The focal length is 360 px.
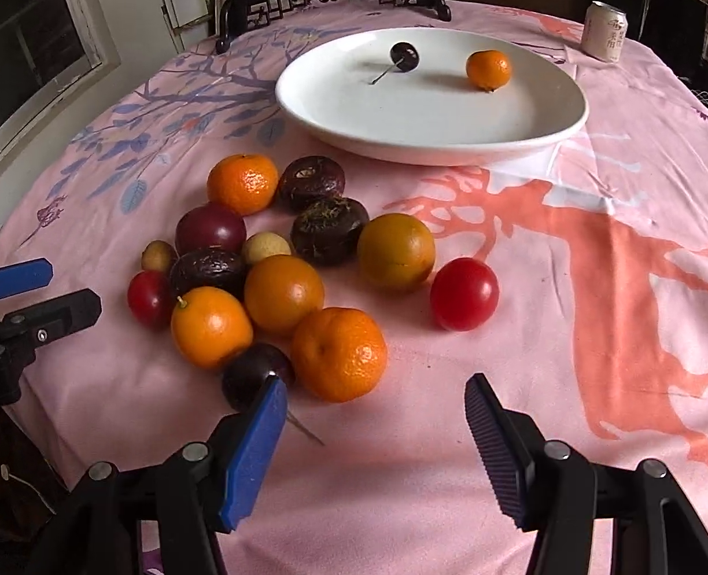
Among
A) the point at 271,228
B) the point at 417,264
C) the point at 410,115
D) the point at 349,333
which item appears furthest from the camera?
the point at 410,115

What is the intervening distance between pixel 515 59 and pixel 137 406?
0.412 metres

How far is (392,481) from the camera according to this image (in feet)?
0.387

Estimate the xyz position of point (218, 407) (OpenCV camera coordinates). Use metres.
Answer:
(-0.061, 0.053, 0.144)

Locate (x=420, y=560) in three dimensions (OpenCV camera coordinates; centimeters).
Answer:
(2.2, 9.6, 9.6)

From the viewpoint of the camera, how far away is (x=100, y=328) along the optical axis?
179mm

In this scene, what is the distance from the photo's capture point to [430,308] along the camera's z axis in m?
0.163

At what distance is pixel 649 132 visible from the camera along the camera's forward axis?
0.227m

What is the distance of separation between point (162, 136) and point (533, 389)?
0.386 m

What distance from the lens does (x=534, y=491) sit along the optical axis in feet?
0.204

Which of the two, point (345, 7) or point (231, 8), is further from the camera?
point (345, 7)

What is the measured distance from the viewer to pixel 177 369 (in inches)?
6.17

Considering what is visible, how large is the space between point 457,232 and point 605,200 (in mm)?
110

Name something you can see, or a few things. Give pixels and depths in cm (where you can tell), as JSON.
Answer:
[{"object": "dark cherry", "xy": [403, 56], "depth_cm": 28.4}, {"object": "pink tablecloth", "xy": [644, 318], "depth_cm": 14.0}, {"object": "small mandarin", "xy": [489, 69], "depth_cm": 24.1}, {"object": "white plate", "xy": [429, 139]}, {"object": "can", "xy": [605, 31], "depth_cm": 30.2}]

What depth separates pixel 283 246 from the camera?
6.97 inches

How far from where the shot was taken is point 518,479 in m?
0.065

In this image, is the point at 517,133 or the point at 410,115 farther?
the point at 410,115

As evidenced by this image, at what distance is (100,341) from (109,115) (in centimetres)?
41.7
